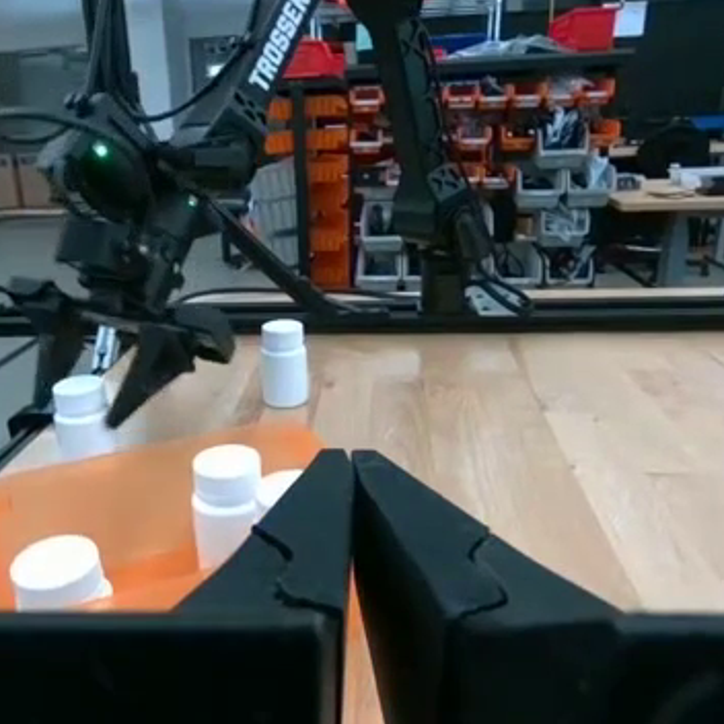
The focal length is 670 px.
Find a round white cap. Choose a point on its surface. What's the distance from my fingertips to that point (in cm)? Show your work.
Where the fingertips would meet: at (345, 474), depth: about 10.9 cm
Round white cap: at (225, 467), depth: about 35.0 cm
Ahead = object depth - fingertip depth = 35.0 - 10.9 = 24.1 cm
Right of the fingertips: about -4.0 cm
Down from the fingertips: about 3.8 cm
Distance = sqrt(ahead^2 + right^2 + down^2) = sqrt(24.1^2 + (-4.0)^2 + 3.8^2) = 24.7 cm
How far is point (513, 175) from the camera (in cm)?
209.0
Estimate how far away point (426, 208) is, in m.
0.703
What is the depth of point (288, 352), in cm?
56.2
